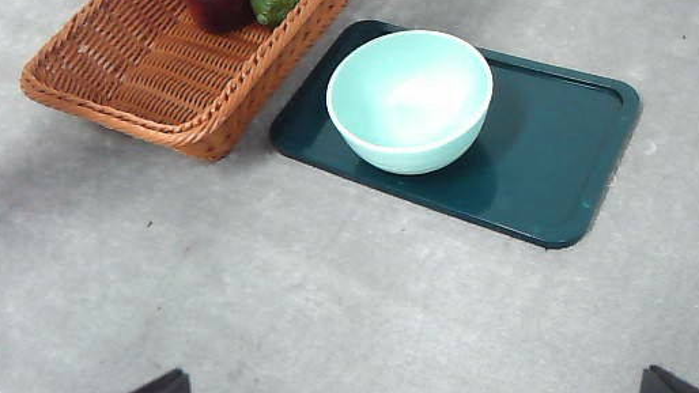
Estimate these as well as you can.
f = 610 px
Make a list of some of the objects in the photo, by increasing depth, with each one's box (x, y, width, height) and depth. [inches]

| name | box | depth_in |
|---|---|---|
| dark green tray | [271, 20, 368, 227] | 17.9 |
| mint green bowl | [326, 30, 168, 144] | 19.2 |

